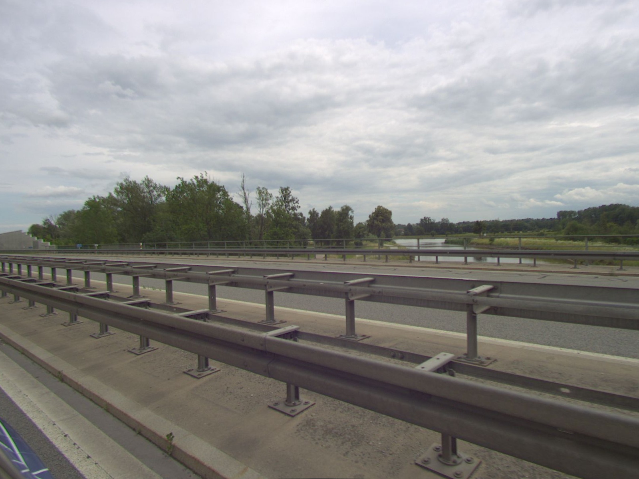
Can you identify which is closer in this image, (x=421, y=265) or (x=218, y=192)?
(x=421, y=265)

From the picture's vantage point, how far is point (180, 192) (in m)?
63.5

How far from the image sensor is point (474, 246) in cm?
1750

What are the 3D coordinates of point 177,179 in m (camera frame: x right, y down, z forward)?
(-22.14, -9.18, 62.43)

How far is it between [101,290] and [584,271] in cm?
1473

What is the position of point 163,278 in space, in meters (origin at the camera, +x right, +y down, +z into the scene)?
(-3.01, 0.73, 7.73)

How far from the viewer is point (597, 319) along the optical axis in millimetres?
3125

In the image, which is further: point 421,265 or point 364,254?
point 364,254

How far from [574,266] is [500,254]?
2.57 metres

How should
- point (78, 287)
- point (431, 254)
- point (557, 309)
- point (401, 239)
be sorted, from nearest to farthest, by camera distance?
point (557, 309), point (78, 287), point (431, 254), point (401, 239)

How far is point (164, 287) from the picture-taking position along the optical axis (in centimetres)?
1069

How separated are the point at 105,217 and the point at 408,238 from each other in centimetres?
6895

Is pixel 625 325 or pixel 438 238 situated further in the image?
pixel 438 238

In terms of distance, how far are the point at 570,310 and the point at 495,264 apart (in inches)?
593

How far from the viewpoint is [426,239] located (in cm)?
1895

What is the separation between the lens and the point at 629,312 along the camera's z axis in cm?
265

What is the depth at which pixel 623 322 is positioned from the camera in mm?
2988

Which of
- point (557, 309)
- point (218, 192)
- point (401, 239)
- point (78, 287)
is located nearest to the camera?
point (557, 309)

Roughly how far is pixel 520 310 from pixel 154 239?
81.3 meters

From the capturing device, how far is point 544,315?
10.9 ft

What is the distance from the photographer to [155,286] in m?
10.9

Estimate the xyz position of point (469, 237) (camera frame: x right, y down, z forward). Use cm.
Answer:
(664, -8, 1762)

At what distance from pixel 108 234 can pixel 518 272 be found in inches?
2948
